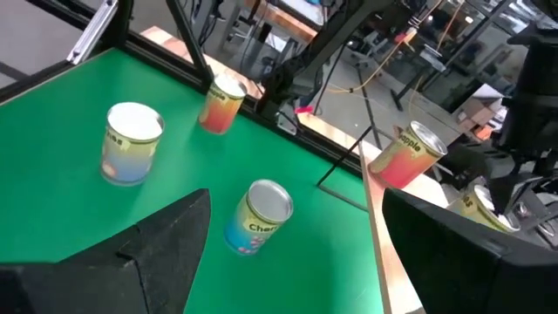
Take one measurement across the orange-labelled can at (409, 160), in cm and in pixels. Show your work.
True size ≈ 6.4 cm
Endpoints: (391, 142), (422, 173)
Apparent size = sqrt((422 - 391)^2 + (173 - 142)^2) = 44 px
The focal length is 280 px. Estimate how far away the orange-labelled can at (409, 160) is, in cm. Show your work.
Depth = focal length * true size / apparent size = 280 * 6.4 / 44 = 40.7 cm
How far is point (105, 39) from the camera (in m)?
0.620
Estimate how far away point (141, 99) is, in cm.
55.2
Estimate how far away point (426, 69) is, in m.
4.545
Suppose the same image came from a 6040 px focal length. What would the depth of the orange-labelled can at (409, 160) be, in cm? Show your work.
Depth = focal length * true size / apparent size = 6040 * 6.4 / 44 = 878.5 cm
